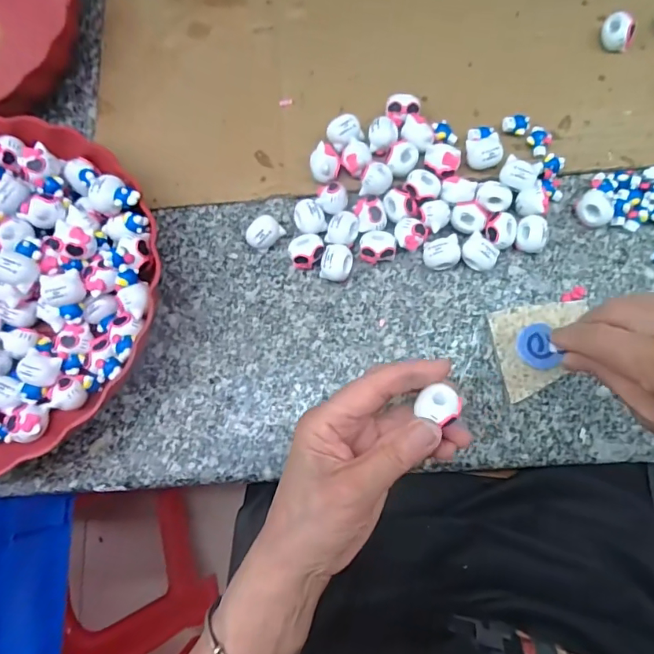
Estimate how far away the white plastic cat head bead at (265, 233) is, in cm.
34.2
